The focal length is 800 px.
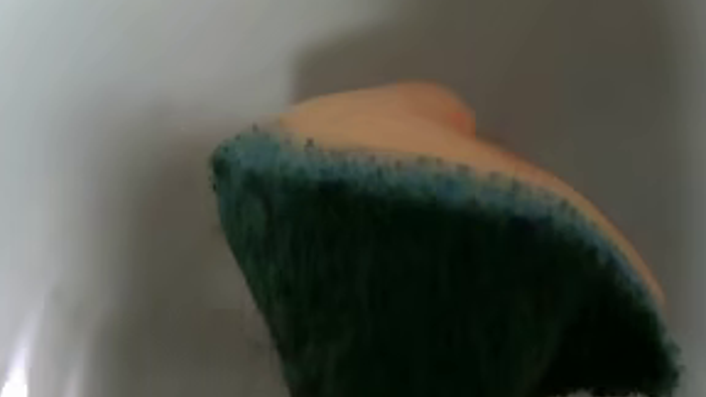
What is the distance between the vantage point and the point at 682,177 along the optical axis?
0.413ft

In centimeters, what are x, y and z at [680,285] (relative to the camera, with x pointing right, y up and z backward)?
(5.2, -1.4, -12.4)

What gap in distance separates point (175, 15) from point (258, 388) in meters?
0.063

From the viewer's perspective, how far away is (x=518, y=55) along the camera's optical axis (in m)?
0.131

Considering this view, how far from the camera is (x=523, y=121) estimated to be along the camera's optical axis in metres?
0.129

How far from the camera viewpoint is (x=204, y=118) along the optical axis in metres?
0.132

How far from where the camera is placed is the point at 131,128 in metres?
0.133

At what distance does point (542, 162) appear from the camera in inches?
5.01

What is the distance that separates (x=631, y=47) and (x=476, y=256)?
0.243 feet

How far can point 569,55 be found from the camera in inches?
5.11

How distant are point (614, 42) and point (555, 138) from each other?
0.019 meters

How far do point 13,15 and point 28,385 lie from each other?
6.0cm

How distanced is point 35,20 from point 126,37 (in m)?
0.015

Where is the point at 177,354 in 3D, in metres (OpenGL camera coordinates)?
(-0.028, -0.025, -0.133)

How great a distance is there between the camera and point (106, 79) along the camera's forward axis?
0.437 feet

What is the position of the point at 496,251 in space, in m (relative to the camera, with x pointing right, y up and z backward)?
(0.013, -0.005, -0.071)

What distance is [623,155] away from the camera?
12.7 cm
